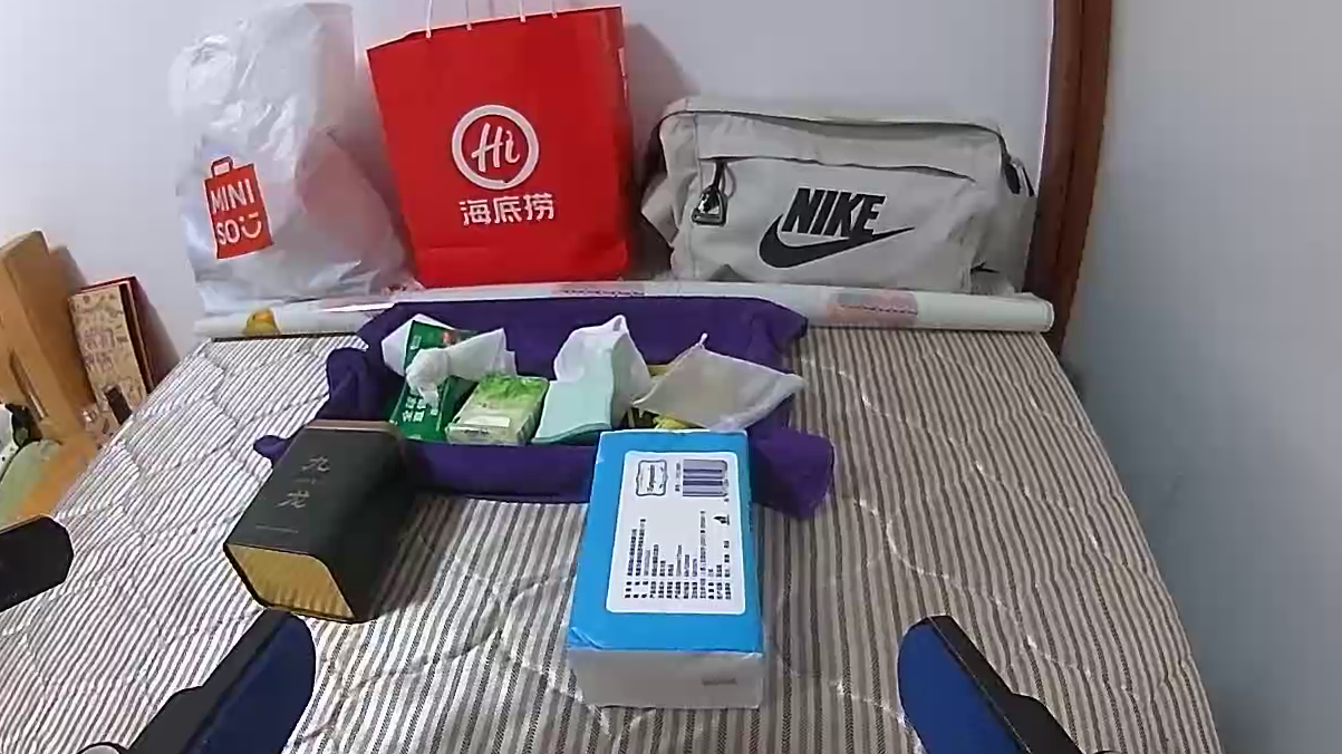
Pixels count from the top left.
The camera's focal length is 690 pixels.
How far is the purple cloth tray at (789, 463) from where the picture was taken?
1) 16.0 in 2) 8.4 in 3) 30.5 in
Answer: 1
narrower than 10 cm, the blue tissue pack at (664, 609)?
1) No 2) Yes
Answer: 2
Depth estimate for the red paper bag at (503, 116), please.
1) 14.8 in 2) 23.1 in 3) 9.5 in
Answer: 2
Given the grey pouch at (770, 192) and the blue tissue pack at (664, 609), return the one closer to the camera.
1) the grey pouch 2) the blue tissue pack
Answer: 2
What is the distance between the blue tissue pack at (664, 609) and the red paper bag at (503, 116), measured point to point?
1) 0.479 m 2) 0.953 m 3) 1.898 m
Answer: 1
